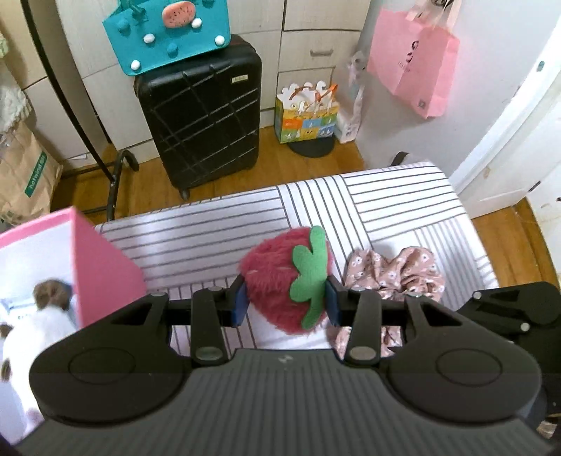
For this image, determine the depth of the spot at pixel column 474, row 145. (Unit: centimeters)
56.0
closest to cam between the spot at pixel column 166, row 8 and the spot at pixel column 164, row 210?
spot at pixel column 164, row 210
Which has the larger distance to the camera, the spot at pixel column 431, row 114 or the spot at pixel column 191, row 234?
spot at pixel column 431, row 114
Does the camera see the spot at pixel column 495, row 99 at a greater distance than the spot at pixel column 204, row 193?
No
